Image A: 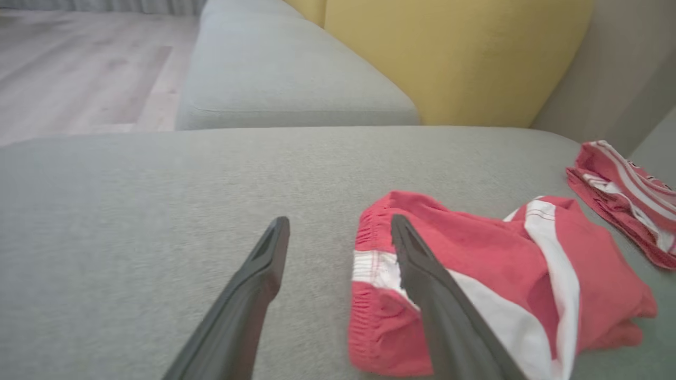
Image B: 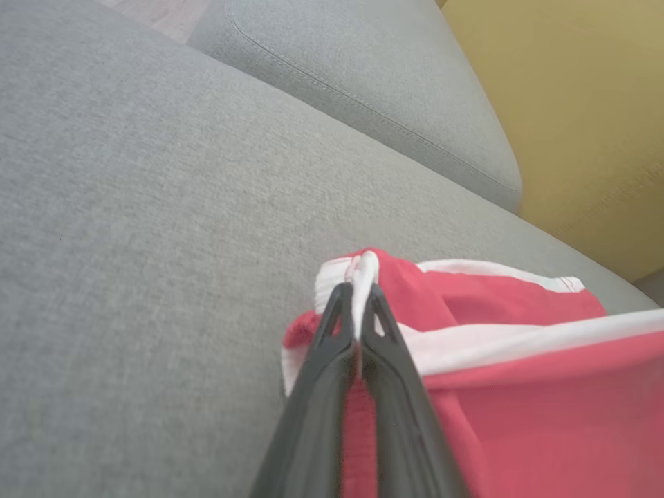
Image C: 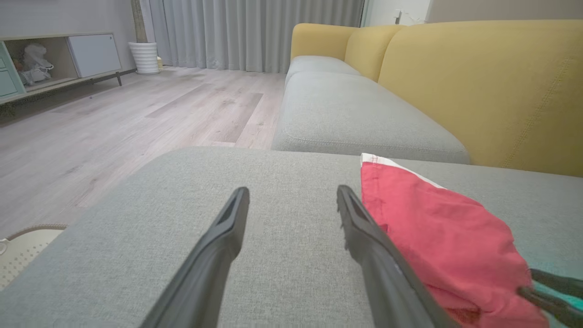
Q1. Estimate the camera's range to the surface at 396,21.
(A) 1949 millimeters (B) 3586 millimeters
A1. (A) 1949 millimeters

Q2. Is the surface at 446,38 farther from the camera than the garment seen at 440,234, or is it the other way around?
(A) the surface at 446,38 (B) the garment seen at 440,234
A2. (A) the surface at 446,38

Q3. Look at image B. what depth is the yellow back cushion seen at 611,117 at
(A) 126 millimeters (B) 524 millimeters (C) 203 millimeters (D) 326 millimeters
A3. (B) 524 millimeters

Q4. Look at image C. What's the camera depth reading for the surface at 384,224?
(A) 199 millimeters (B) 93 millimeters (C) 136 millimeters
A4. (A) 199 millimeters

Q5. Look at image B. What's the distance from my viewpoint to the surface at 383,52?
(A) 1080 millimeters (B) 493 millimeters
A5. (B) 493 millimeters

